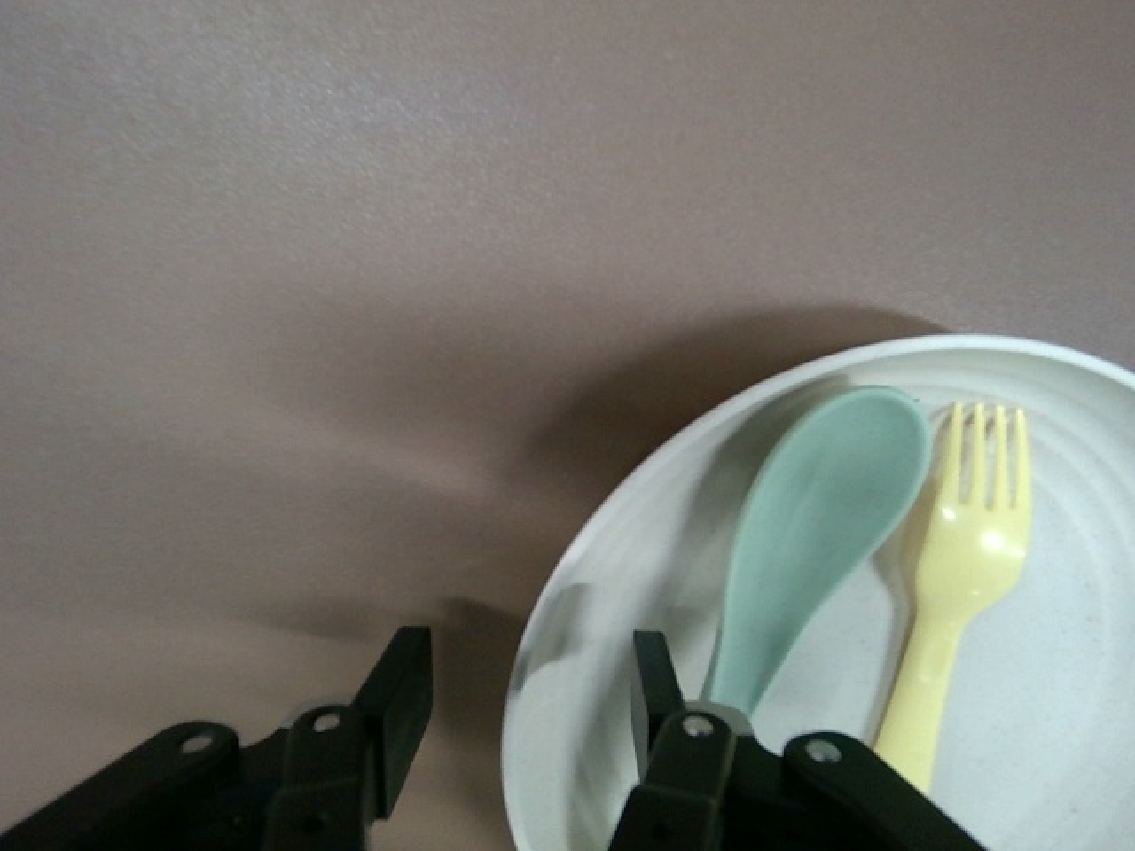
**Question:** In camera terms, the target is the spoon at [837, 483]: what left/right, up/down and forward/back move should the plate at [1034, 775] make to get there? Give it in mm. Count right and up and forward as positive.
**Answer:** [-78, +92, -46]

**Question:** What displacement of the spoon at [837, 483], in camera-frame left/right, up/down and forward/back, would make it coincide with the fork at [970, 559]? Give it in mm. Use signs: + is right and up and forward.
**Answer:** [+39, -20, +12]

